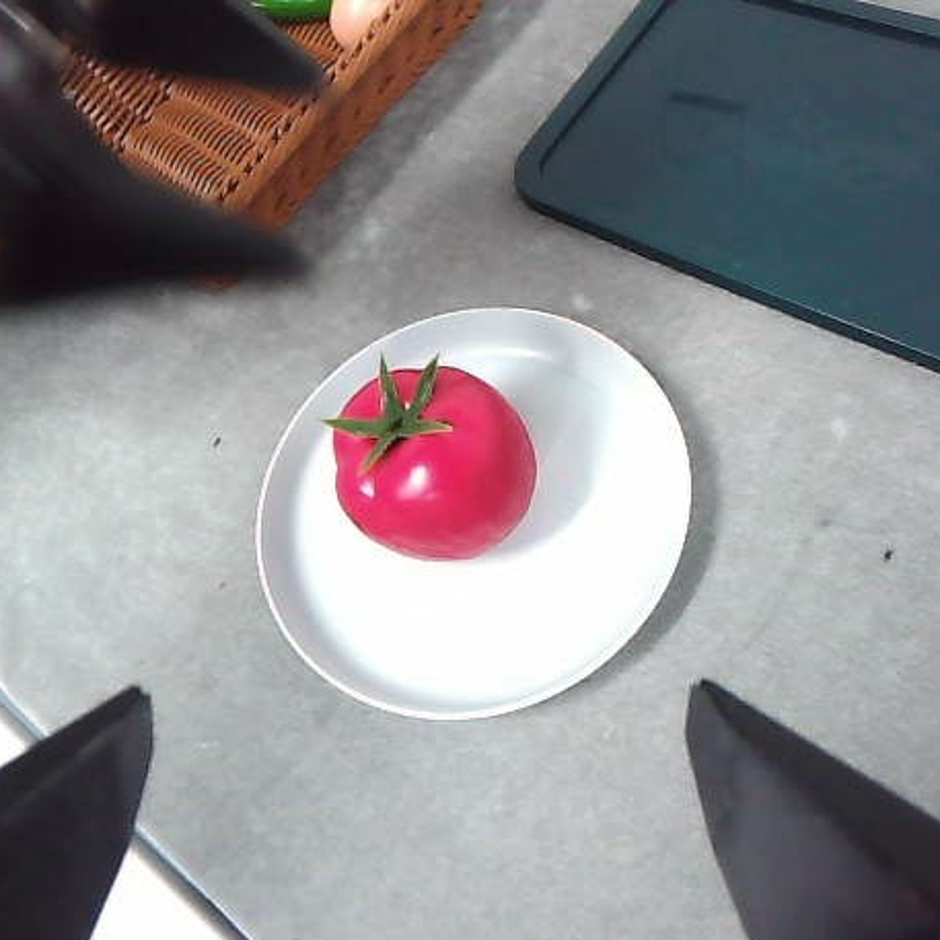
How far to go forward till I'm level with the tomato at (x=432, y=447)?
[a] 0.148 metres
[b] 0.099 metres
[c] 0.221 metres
c
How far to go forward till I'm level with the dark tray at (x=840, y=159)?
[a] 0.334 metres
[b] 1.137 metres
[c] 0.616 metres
a
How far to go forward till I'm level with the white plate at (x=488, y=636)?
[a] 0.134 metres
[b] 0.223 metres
b
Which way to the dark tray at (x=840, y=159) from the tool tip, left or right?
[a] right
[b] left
a
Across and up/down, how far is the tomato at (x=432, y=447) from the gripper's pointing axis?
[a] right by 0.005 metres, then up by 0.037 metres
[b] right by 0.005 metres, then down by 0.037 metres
b
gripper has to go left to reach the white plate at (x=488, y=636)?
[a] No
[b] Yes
a
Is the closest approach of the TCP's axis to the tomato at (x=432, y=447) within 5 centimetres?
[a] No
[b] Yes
b
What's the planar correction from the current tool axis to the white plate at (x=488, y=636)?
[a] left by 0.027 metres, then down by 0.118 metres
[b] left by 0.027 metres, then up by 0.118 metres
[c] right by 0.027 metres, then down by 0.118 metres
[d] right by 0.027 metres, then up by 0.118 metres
c
